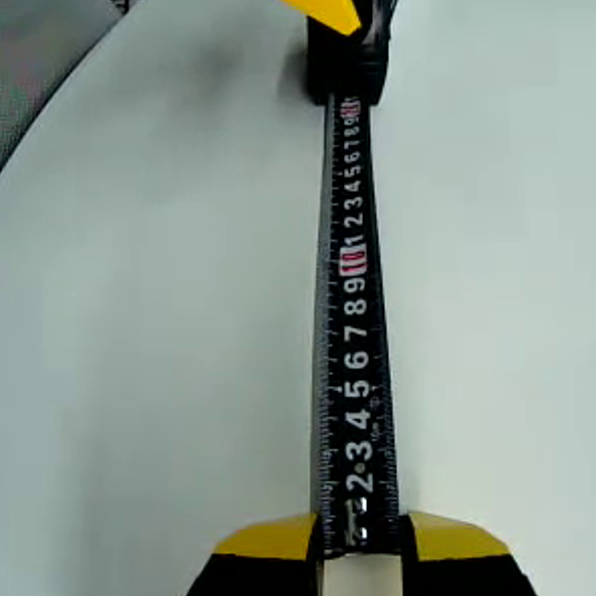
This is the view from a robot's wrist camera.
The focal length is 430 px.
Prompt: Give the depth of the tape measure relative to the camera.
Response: Around 4.5 inches

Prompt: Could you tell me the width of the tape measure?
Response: Around 0.9 inches

